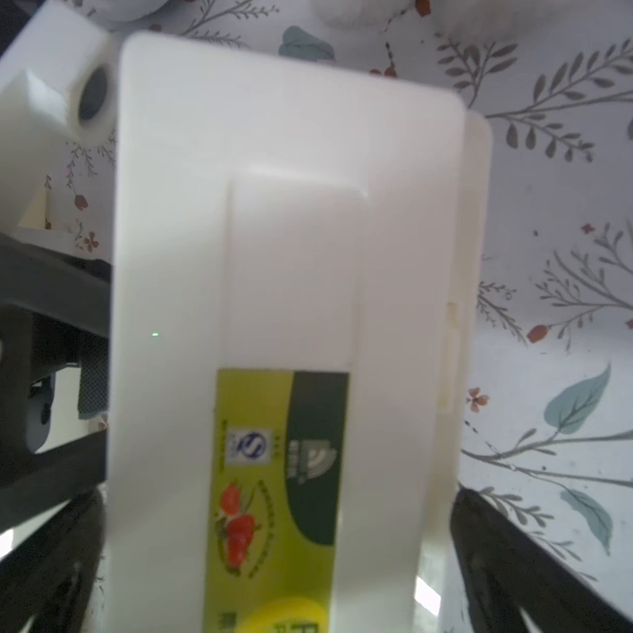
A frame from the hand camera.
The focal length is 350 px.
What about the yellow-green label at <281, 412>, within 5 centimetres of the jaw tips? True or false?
True
